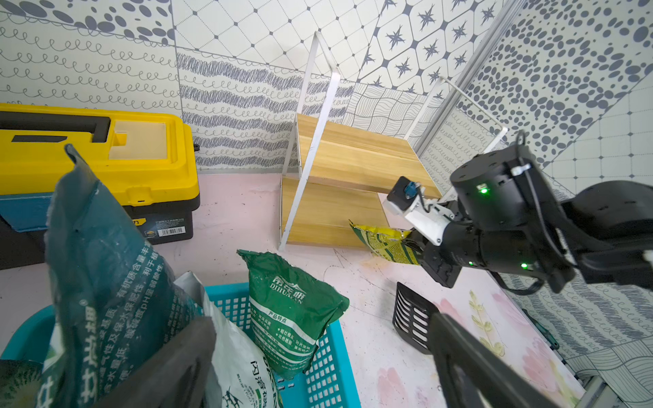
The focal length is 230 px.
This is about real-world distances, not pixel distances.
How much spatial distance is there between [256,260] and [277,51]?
1.423ft

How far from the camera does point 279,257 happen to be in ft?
0.85

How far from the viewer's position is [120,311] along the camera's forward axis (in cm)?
14.3

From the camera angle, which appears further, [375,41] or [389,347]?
[375,41]

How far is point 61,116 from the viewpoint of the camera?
1.115 feet

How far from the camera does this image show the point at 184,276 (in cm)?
15.5

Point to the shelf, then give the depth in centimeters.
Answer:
(353, 152), 46.8 centimeters

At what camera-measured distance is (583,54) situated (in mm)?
524

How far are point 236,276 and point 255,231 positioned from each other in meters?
0.11

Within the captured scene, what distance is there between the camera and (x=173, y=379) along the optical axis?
7.0cm

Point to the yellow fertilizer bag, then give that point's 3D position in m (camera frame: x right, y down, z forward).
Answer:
(384, 242), at (0.111, 0.073, 0.411)

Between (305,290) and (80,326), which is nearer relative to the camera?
(80,326)

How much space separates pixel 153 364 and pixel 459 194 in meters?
0.27

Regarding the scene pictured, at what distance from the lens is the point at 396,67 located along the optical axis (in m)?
0.63

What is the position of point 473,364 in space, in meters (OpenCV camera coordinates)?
(0.047, 0.048, 0.071)

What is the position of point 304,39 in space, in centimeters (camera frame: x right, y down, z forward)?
(-3.9, -32.5, 49.8)

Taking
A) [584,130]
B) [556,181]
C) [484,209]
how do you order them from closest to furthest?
1. [484,209]
2. [584,130]
3. [556,181]

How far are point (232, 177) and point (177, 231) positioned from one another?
0.714ft

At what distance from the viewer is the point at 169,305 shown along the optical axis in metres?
0.18
